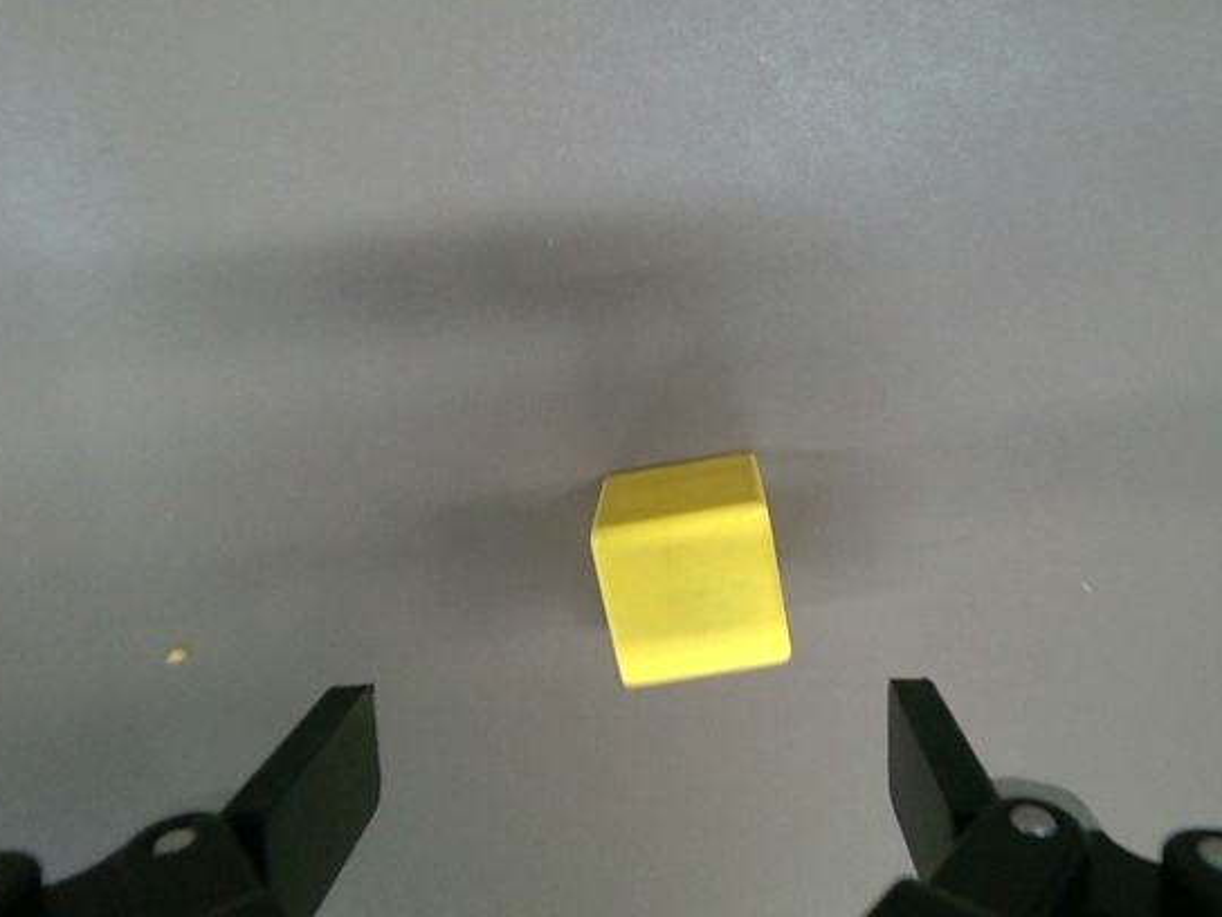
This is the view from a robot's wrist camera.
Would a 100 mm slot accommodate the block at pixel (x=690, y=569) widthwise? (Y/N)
Y.
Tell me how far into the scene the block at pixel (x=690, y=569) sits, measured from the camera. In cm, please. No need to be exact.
Close to 25 cm.
